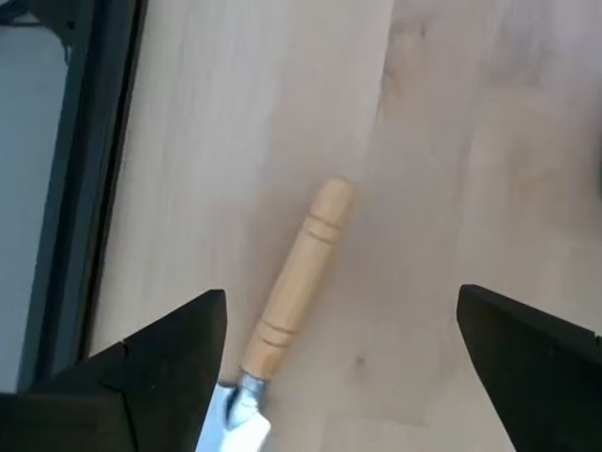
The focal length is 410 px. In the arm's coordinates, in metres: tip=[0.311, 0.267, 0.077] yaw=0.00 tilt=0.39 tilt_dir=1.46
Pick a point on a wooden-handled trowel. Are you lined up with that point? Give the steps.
Wooden-handled trowel: at (290, 295)
Going straight down, the gripper lands at: (320, 282)
Error right in the image ≈ -0.013 m
Error up in the image ≈ -0.004 m
Image right, in the arm's axes = (cos(yaw), sin(yaw)) = (cos(0.00), sin(0.00)) = (1.000, 0.000)
Image up, in the arm's axes = (-sin(yaw), cos(yaw)) = (0.000, 1.000)
Move = error right * image right + error up * image up = -0.013 * (1.000, 0.000) + (-0.004) * (0.000, 1.000) = (-0.013, -0.004) m
Goal = tip + move = (0.311, 0.267) + (-0.013, -0.004) = (0.298, 0.263) m
Distance to move = sqrt((-0.013)^2 + (-0.004)^2) = 0.014 m
Lined up (within 0.02 m)? 0.014 < 0.02, so yes
